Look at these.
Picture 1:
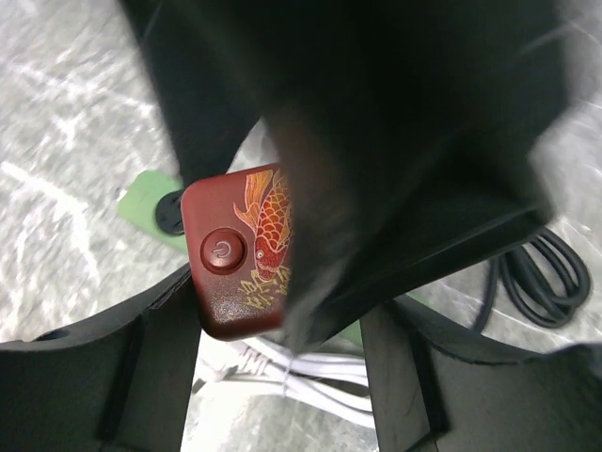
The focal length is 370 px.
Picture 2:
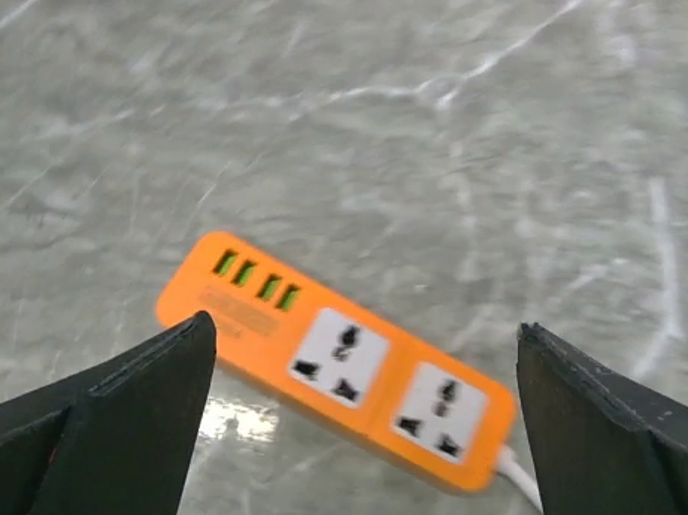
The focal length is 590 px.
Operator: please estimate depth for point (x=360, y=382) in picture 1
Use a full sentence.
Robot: The range from the camera to point (x=360, y=382) in picture 1 is 257 millimeters.
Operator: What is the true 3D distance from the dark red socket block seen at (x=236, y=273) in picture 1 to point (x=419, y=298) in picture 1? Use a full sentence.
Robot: A string stretched from the dark red socket block seen at (x=236, y=273) in picture 1 to point (x=419, y=298) in picture 1 would measure 198 millimeters.
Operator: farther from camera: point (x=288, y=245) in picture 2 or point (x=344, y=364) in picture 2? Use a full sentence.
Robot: Between point (x=288, y=245) in picture 2 and point (x=344, y=364) in picture 2, the more distant from the lens is point (x=288, y=245) in picture 2.
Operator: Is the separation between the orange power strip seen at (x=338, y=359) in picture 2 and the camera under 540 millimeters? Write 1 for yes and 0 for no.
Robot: 1
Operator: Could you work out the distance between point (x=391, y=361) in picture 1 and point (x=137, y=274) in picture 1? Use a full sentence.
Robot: A straight line from point (x=391, y=361) in picture 1 to point (x=137, y=274) in picture 1 would be 255 millimeters long.
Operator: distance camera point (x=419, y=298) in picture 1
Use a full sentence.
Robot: The estimated depth of point (x=419, y=298) in picture 1 from the camera is 278 millimeters.
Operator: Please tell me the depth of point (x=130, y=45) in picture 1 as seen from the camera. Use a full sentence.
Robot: The photo places point (x=130, y=45) in picture 1 at a depth of 374 millimeters.
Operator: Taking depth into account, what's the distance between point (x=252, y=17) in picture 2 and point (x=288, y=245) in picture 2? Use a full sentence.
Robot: Going straight from point (x=252, y=17) in picture 2 to point (x=288, y=245) in picture 2 covers 143 millimeters.
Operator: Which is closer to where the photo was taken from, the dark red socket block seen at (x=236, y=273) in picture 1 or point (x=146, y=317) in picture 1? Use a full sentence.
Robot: From the camera's viewpoint, the closer of the dark red socket block seen at (x=236, y=273) in picture 1 and point (x=146, y=317) in picture 1 is point (x=146, y=317) in picture 1.
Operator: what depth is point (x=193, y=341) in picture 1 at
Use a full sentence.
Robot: The range from the camera to point (x=193, y=341) in picture 1 is 123 millimeters.
